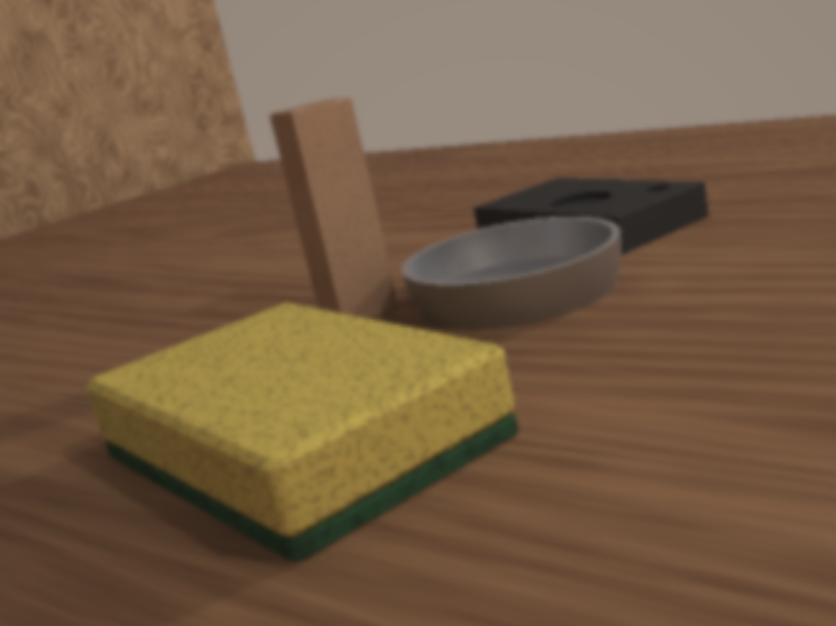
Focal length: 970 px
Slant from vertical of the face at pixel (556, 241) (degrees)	12°
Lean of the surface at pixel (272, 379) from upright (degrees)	90°
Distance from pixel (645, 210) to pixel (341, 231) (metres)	0.132 meters
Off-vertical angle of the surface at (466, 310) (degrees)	13°
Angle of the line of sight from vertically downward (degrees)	73°
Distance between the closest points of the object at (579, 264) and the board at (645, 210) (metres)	0.011 meters
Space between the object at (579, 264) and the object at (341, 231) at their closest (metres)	0.007 meters
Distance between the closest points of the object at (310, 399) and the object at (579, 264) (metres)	0.045 meters
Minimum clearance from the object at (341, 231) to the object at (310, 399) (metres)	0.038 meters
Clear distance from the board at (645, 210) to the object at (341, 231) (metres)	0.086 meters
